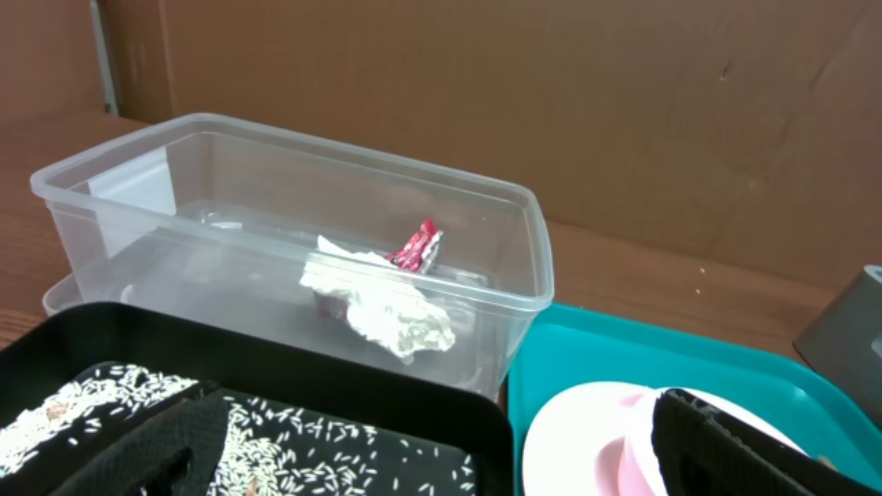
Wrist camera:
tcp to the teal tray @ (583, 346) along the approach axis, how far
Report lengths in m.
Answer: 0.245 metres
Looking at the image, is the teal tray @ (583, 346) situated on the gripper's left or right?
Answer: right
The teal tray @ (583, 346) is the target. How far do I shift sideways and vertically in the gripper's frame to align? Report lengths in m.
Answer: right by 0.124 metres, down by 0.178 metres
